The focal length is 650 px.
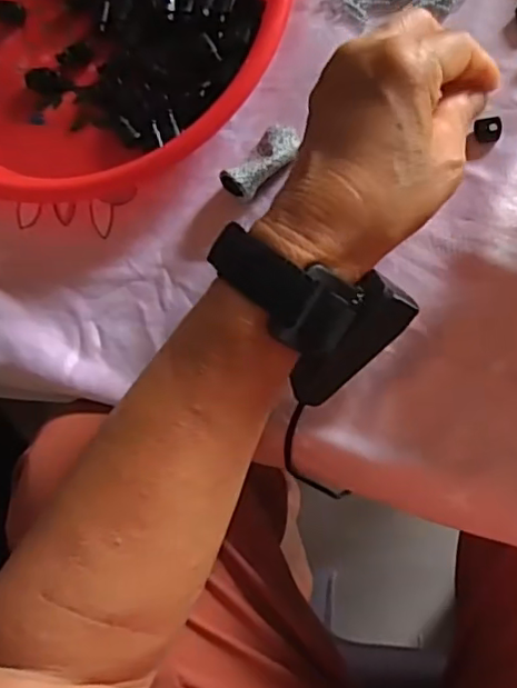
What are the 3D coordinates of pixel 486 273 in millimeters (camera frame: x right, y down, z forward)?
(119, -37, 322)

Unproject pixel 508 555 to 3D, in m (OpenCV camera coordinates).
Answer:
(0.143, 0.120, 0.350)

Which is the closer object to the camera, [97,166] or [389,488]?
[389,488]

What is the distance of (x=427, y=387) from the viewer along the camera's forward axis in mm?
324

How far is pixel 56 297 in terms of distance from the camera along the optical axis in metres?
0.388

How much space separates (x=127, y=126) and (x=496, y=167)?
0.689 feet

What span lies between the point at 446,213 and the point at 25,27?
10.86 inches

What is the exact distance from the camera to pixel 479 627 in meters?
0.378

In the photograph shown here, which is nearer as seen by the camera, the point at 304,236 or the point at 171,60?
the point at 304,236

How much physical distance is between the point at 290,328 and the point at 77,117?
21.9 cm

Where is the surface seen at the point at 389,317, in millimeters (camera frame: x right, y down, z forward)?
(64, -13, 302)

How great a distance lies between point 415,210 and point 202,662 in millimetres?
256

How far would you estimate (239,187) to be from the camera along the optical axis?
0.352m

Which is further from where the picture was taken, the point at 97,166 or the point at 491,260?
the point at 97,166

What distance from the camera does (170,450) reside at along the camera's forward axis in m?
0.273

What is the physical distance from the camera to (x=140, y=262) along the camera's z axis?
0.380m

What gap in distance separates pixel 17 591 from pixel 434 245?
0.247 meters

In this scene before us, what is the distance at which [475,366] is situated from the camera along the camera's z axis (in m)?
0.318

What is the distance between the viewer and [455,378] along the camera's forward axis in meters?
0.321

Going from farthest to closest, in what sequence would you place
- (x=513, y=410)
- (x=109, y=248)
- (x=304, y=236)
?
1. (x=109, y=248)
2. (x=513, y=410)
3. (x=304, y=236)

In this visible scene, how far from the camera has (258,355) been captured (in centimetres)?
26.6

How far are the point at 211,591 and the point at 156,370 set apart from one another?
0.144m

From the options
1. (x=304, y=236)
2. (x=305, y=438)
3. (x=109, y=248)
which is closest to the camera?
(x=304, y=236)
